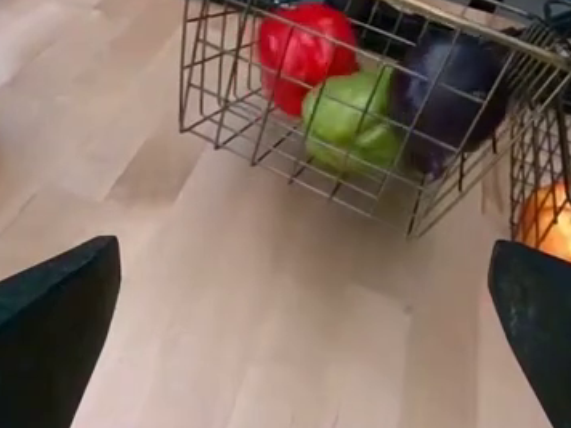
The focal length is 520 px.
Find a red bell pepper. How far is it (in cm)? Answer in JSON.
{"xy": [303, 58], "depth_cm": 34.2}
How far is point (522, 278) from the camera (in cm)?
9.3
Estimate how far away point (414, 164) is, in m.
0.346
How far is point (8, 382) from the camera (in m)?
0.071
